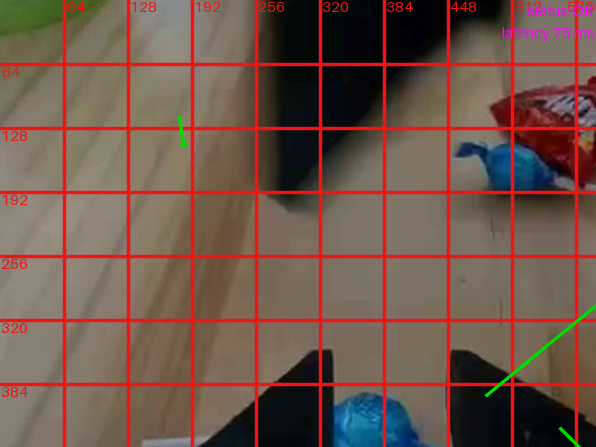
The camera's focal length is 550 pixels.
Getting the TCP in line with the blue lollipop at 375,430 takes 0.1 inches to the left and 1.3 inches down.
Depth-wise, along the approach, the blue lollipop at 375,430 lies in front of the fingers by 1.1 inches.
